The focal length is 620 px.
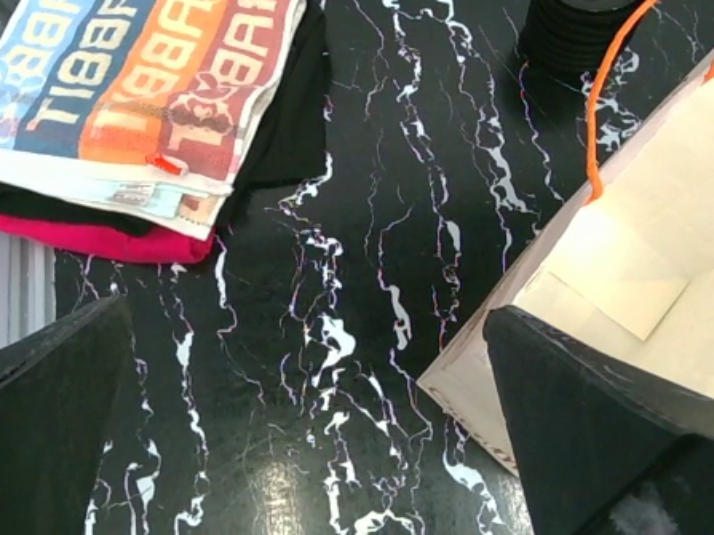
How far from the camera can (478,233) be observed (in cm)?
52.6

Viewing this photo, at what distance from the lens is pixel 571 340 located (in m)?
0.118

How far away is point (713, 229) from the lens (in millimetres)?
435

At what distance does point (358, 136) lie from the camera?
0.550m

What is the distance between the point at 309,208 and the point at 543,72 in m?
0.244

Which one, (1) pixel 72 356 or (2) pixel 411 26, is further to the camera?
(2) pixel 411 26

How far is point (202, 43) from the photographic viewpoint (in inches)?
21.01

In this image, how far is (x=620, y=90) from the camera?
0.555 m

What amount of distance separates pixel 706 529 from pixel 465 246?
458 mm

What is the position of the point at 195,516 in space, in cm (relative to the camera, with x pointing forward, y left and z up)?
(47.6, 12.4, -19.0)

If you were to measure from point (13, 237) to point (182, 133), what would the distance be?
19.7 centimetres

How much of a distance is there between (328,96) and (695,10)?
0.344 meters

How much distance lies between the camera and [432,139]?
548 mm

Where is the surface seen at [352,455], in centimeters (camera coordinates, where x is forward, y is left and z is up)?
(48.5, 0.4, -14.4)

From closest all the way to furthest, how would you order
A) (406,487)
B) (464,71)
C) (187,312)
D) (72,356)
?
(72,356) < (406,487) < (187,312) < (464,71)

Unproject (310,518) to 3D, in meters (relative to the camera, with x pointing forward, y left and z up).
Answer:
(0.475, 0.036, -0.188)

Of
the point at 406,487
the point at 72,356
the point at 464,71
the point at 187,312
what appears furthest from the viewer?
the point at 464,71

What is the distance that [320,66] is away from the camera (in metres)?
0.556

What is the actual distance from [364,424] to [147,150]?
0.899ft

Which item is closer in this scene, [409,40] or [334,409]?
[334,409]

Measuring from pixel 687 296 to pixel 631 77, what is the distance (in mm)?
205

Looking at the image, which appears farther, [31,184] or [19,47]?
[19,47]

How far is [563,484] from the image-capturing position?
110mm
